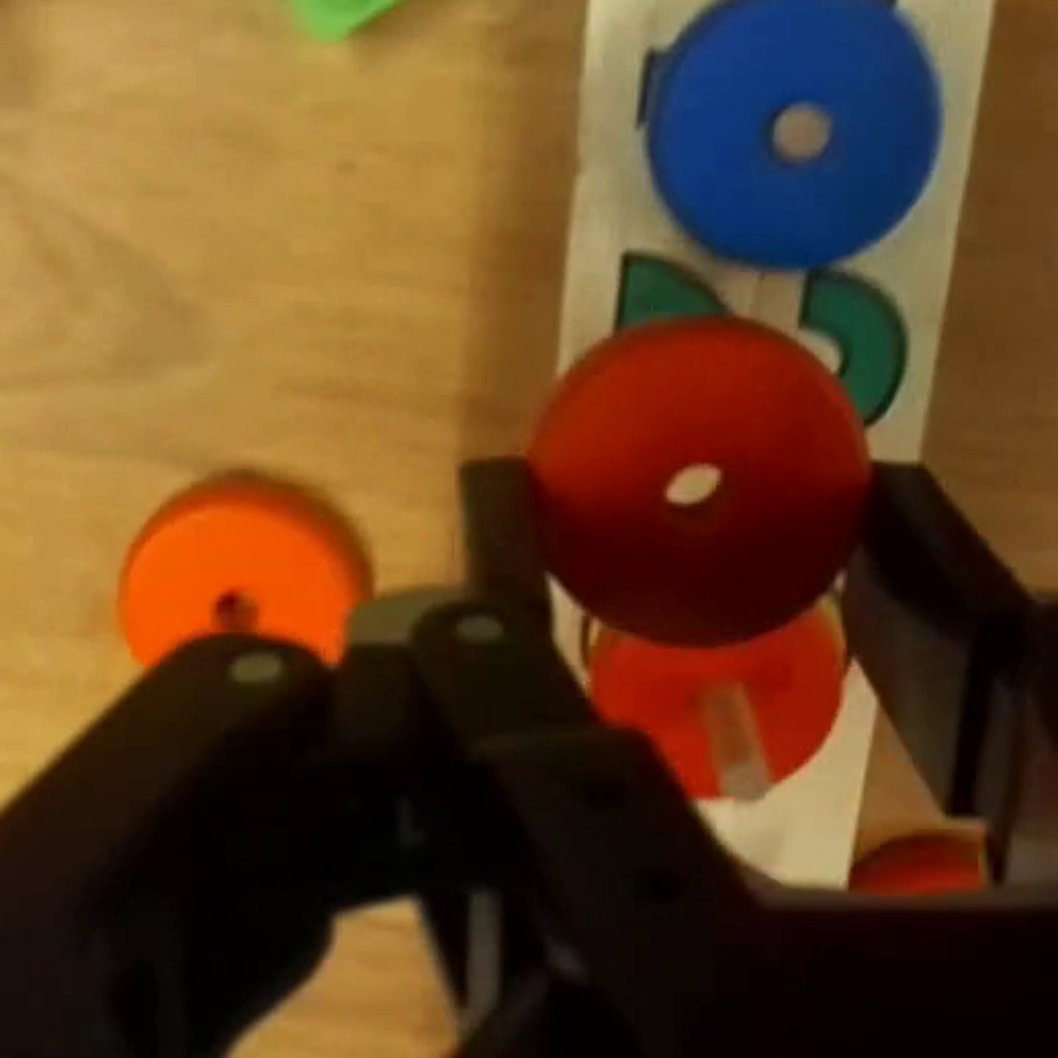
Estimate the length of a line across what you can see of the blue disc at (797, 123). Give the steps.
True span ≈ 3.8 cm
Endpoints: (647, 123), (940, 123)
Apparent span = 940 - 647 = 293 px
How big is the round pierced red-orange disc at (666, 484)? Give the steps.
True span ≈ 3.6 cm
Endpoints: (535, 500), (866, 462)
Apparent span = √((866 - 535)² + (500 - 462)²) = 333 px
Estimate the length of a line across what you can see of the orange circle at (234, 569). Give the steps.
True span ≈ 3.7 cm
Endpoints: (123, 572), (364, 566)
Apparent span = √((364 - 123)² + (572 - 566)²) = 241 px
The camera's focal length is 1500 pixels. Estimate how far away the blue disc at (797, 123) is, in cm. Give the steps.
Distance = focal length × true span / apparent span = 1500 × 3.8 / 293 = 19.5 cm
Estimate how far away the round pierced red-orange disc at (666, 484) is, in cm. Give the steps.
Distance = focal length × true span / apparent span = 1500 × 3.6 / 333 = 16.2 cm
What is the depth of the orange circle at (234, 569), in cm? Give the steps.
Distance = focal length × true span / apparent span = 1500 × 3.7 / 241 = 23.0 cm
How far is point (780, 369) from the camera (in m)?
0.159
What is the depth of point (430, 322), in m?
0.227
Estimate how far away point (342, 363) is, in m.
0.229
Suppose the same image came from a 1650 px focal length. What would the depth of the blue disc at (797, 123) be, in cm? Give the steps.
Distance = focal length × true span / apparent span = 1650 × 3.8 / 293 = 21.4 cm
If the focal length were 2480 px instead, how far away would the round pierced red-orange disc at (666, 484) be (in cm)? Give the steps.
Distance = focal length × true span / apparent span = 2480 × 3.6 / 333 = 26.8 cm
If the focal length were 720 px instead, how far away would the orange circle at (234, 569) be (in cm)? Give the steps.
Distance = focal length × true span / apparent span = 720 × 3.7 / 241 = 11.1 cm
